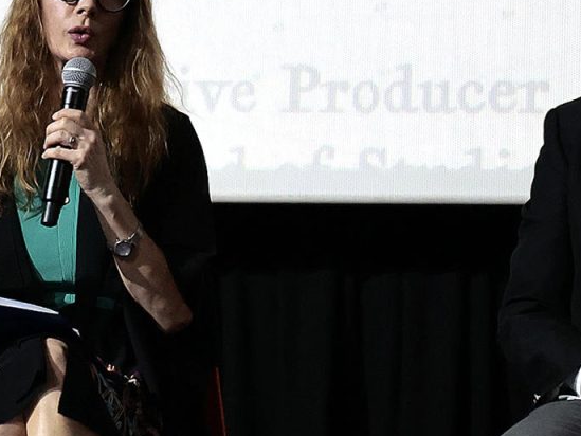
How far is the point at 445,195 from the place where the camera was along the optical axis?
278cm

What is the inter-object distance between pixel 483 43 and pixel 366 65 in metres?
0.20

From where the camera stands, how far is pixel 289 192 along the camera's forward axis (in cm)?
283

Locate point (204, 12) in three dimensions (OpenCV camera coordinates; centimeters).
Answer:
(-15, -36, 290)

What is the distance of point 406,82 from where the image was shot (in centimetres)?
283

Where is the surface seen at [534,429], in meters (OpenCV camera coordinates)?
(0.31, 0.27, 2.11)

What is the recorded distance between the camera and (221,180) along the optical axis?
285 centimetres

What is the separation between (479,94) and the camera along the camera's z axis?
9.22 feet

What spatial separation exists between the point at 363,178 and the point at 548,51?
37 centimetres

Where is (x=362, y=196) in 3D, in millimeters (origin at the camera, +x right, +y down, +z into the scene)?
(120, -36, 2801)

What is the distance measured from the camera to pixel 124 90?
7.81 feet

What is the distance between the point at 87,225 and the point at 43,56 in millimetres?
283

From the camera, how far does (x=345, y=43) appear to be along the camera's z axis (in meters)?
2.86

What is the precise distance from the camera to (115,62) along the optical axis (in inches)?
95.2

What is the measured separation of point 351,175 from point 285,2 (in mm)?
326

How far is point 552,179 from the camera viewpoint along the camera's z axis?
7.83ft
